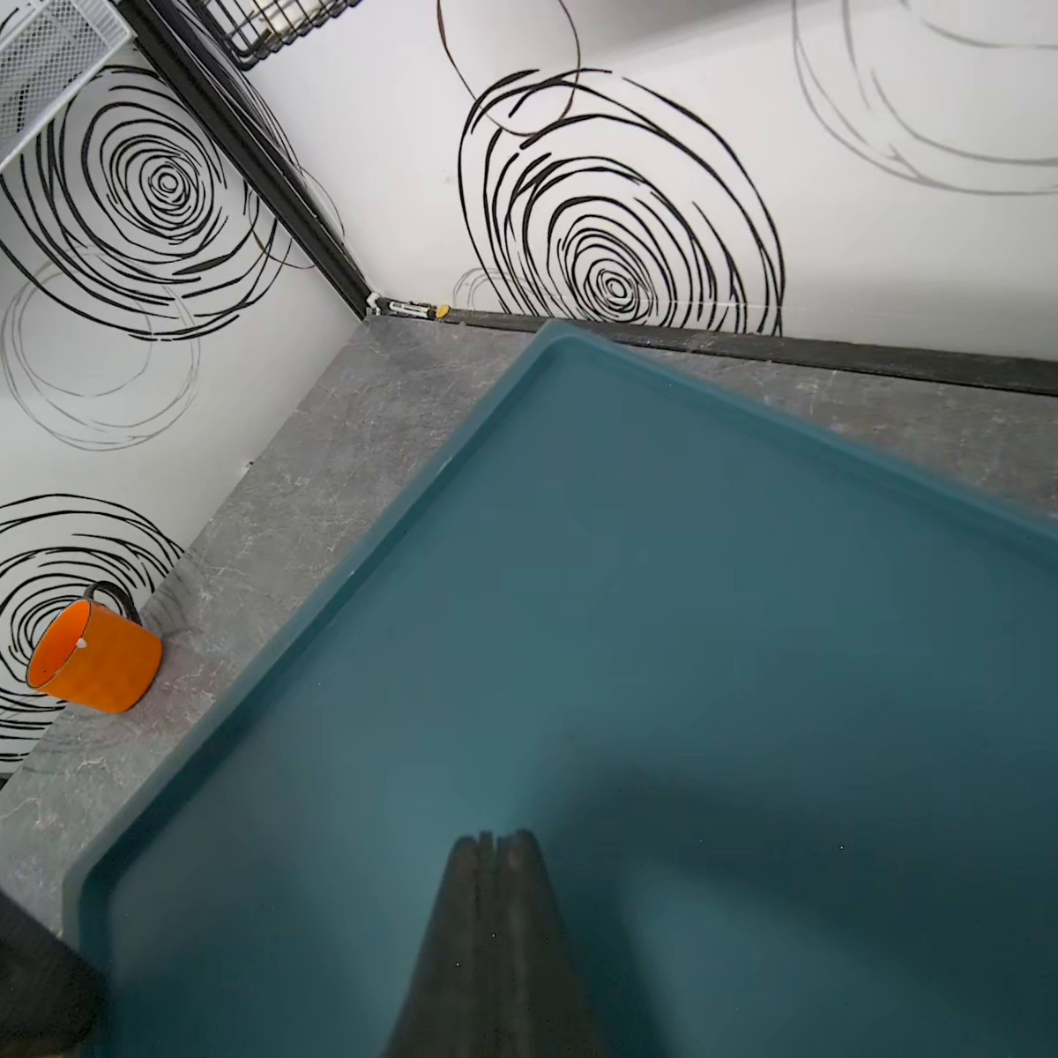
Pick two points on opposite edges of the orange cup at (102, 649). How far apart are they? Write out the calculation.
Physical span ≈ 11.4 cm
Edges: (49, 625), (155, 673)
Span in the image = √((155 − 49)² + (673 − 625)²) = 116 px
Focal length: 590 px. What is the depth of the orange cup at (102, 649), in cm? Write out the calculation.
Depth = focal length × physical span / span in the image = 590 × 11.4 / 116 = 58.0 cm
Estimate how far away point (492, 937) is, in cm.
7.1
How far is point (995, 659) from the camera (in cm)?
9.0
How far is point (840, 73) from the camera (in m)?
0.304
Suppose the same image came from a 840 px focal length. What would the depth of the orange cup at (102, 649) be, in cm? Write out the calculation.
Depth = focal length × physical span / span in the image = 840 × 11.4 / 116 = 82.6 cm
